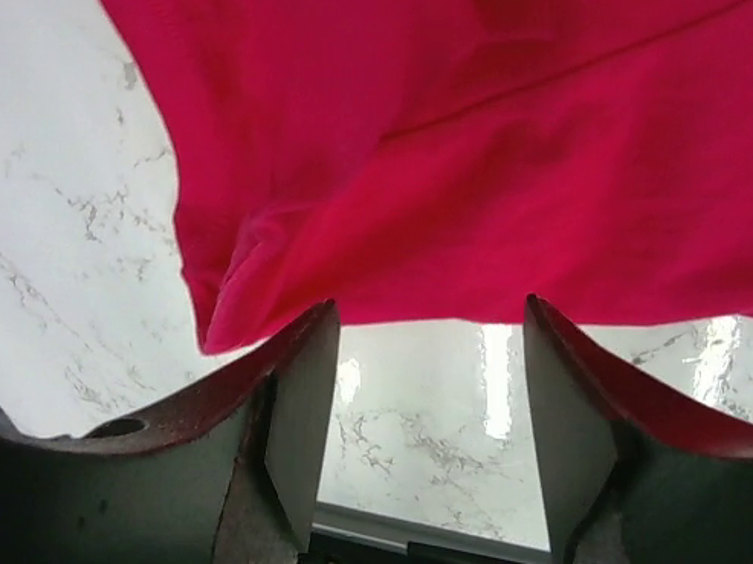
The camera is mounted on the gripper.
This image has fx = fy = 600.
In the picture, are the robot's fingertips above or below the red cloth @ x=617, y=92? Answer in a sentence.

The robot's fingertips appear below the red cloth @ x=617, y=92 in the picture.

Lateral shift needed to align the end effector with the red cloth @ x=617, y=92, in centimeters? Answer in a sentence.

Centering the tool tip on the red cloth @ x=617, y=92 calls for a sideways translation of 5.5 cm to the right.

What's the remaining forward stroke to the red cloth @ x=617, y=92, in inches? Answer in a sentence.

The forward offset of the red cloth @ x=617, y=92 from the gripper's fingertips along the approach axis is 2.5 in.

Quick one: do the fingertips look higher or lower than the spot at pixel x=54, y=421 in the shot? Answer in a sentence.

The fingertips are higher in the shot.

